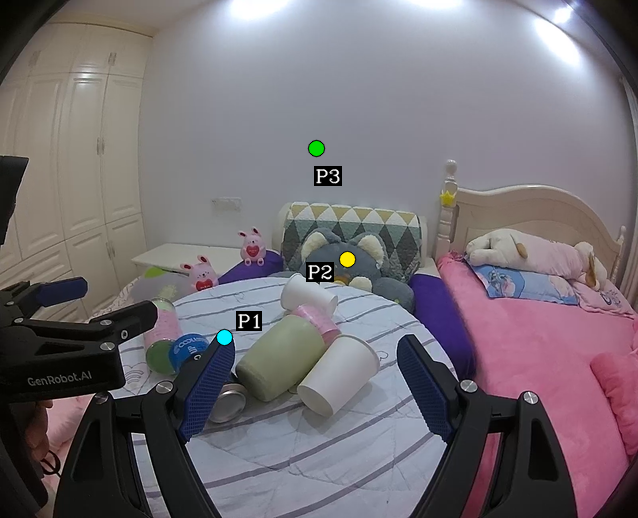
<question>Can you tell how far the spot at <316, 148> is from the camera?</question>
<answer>The estimated depth of the spot at <316, 148> from the camera is 1.175 meters.</answer>
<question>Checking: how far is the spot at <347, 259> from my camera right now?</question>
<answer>The spot at <347, 259> appears at a camera distance of 0.997 meters.</answer>
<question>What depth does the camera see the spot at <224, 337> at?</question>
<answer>Looking through the camera, the spot at <224, 337> is about 0.107 meters away.</answer>
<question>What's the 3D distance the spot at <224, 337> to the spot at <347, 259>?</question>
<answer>The actual distance between the spot at <224, 337> and the spot at <347, 259> is close to 0.912 meters.</answer>
